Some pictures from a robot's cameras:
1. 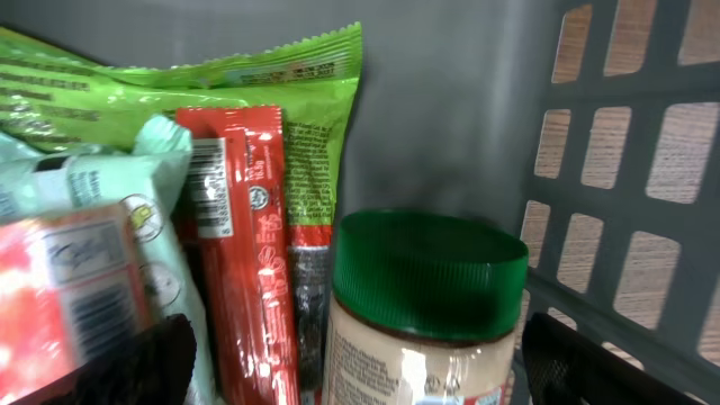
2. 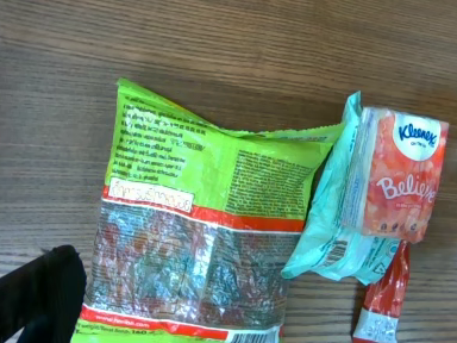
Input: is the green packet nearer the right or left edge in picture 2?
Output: Right.
